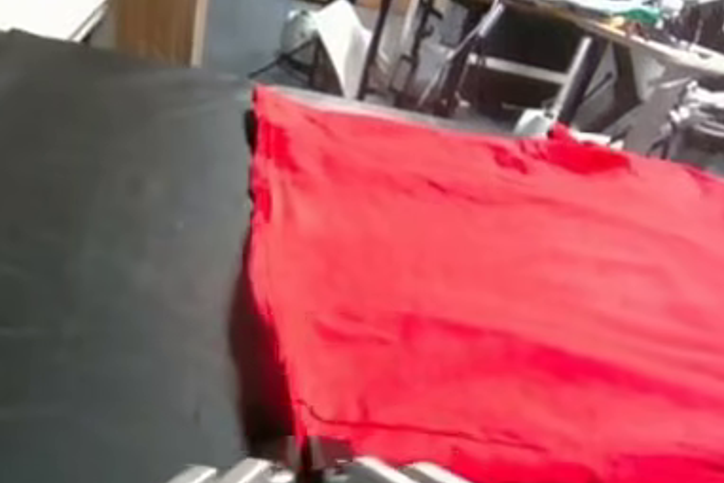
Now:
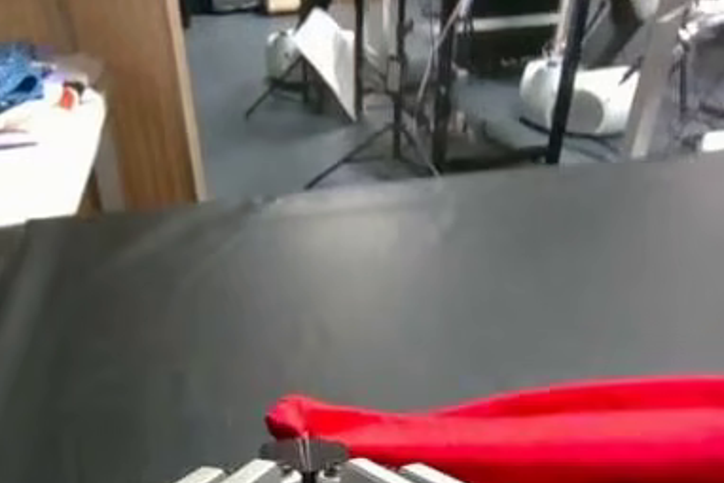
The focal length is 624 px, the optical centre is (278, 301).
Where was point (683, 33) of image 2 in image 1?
[675, 114]
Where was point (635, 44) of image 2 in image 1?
[627, 118]
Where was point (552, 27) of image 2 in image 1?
[557, 86]
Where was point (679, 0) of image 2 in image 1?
[682, 73]
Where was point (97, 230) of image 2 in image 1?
[83, 56]
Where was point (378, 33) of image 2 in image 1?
[394, 41]
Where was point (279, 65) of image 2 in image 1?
[293, 41]
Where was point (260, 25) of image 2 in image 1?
[284, 2]
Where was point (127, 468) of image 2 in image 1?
[59, 231]
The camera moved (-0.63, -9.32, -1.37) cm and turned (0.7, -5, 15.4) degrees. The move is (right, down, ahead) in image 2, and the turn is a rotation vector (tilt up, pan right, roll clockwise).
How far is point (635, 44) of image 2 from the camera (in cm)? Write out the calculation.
Match in image 1: (627, 118)
Lens distortion: small
Without the rotation = (627, 118) rotated by (-0.7, 5, -15.4) degrees = (635, 20)
Disparity in y = 20 - 44 = -24 px
Pixels from centre = 20 - 301 = -281 px
Depth = (focal length × move down - pixels from centre × move ahead) / disparity = (624 × (-9.32) - (-281) × (-1.37)) / (-24) = (-5815.68 - 384.97) / (-24) = -6200.65 / (-24) = 258.4 cm
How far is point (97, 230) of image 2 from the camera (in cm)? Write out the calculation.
Match in image 1: (83, 56)
Lens distortion: small
Without the rotation = (83, 56) rotated by (-0.7, 5, -15.4) degrees = (87, 123)
Disparity in y = 123 - 230 = -107 px
Pixels from centre = 123 - 301 = -178 px
Depth = (focal length × move down - pixels from centre × move ahead) / disparity = (624 × (-9.32) - (-178) × (-1.37)) / (-107) = (-5815.68 - 243.86) / (-107) = -6059.54 / (-107) = 56.6 cm
